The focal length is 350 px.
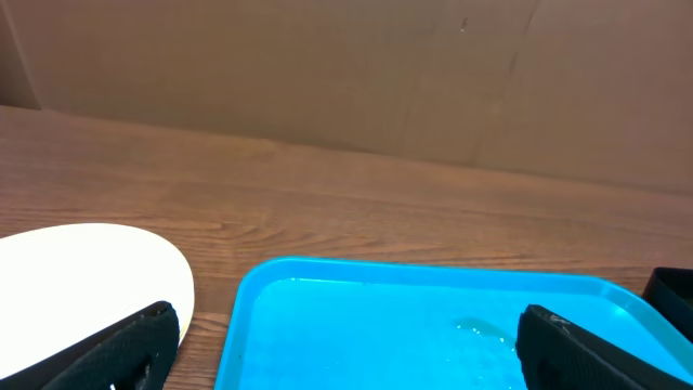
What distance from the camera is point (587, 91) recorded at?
580 millimetres

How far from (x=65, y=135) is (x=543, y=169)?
785 millimetres

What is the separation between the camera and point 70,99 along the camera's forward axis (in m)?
0.576

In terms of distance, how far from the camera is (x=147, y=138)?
1.735 feet

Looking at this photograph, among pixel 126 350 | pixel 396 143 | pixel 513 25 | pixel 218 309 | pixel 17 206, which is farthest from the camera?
pixel 396 143

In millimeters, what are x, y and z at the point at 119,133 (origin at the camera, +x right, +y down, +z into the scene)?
(-344, -93, 524)

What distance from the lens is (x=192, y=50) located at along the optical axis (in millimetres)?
535

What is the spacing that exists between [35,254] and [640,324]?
56.7 centimetres

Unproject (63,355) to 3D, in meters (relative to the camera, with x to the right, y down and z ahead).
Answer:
(-0.052, 0.029, 0.064)

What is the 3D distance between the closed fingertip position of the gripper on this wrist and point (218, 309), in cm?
22.9

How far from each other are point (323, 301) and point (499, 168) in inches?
18.90

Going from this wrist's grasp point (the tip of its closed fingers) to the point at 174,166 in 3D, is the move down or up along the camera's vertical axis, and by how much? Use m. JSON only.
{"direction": "up", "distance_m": 0.074}

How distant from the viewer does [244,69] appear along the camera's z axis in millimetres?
549

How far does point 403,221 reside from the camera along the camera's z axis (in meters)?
0.449

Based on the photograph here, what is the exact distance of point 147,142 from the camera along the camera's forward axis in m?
0.515

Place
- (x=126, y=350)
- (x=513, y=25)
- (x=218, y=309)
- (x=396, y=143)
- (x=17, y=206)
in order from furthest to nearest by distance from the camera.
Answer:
(x=396, y=143), (x=513, y=25), (x=17, y=206), (x=218, y=309), (x=126, y=350)

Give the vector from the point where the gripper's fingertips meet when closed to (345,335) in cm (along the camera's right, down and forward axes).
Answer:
(-0.1, 7.9, 18.9)

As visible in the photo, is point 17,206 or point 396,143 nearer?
point 17,206

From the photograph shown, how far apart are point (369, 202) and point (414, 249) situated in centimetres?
10.3

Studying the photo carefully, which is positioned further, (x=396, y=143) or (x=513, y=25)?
(x=396, y=143)

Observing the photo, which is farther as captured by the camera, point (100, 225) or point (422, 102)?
point (422, 102)

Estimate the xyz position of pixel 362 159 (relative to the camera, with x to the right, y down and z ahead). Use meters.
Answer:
(0.023, -0.060, 0.588)

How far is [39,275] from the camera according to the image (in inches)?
11.05

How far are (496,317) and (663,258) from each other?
0.327 m

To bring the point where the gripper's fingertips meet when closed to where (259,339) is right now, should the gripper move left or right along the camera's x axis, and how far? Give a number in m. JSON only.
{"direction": "left", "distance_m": 0.067}

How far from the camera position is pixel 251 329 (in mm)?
274

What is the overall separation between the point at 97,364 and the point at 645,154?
85.1 centimetres
